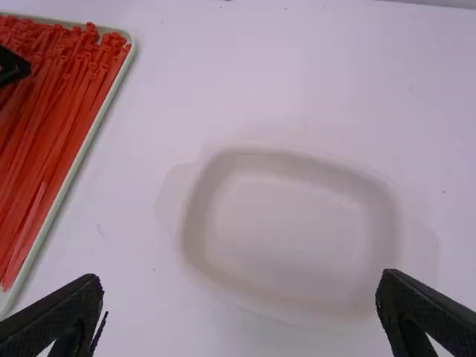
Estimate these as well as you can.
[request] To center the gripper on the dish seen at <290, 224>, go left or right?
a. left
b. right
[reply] b
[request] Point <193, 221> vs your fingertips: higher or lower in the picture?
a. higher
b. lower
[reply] a
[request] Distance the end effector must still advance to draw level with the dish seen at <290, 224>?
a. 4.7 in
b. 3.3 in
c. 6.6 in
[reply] c
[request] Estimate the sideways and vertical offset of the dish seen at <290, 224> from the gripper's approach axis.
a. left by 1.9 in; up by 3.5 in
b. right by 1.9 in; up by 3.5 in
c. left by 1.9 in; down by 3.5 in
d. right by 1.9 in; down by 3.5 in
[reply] d
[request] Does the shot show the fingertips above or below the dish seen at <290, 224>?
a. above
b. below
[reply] b
